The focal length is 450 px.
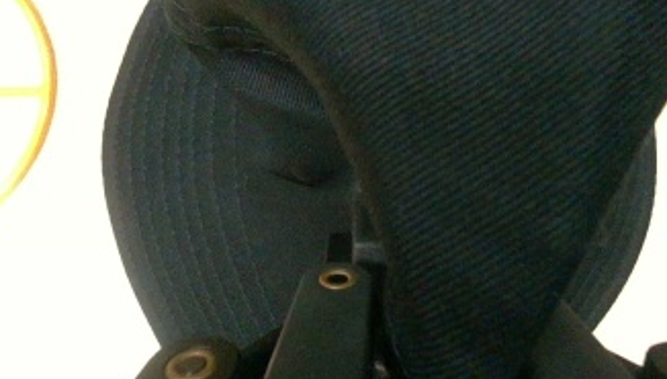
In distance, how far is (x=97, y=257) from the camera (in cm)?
22.0

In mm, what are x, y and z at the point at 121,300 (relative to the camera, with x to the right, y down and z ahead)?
(-101, 53, 217)

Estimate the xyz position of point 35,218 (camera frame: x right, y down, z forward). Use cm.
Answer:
(-14.5, 1.4, 22.2)

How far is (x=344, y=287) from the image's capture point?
7.9 cm

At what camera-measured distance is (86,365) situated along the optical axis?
0.21 m

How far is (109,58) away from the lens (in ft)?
0.76

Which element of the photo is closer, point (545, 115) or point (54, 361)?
point (545, 115)

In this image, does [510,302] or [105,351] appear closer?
[510,302]

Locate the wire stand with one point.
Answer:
(48, 91)

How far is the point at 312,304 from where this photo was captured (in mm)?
74

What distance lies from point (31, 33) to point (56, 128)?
51mm

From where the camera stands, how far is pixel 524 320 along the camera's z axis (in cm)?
5.9

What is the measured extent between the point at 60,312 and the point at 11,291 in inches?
1.01

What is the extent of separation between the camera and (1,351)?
21.5 centimetres

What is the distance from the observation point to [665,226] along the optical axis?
22.1cm

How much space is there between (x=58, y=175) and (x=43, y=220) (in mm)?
23

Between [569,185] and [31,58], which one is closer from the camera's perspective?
[569,185]

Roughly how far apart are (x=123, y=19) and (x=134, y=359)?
0.17 meters
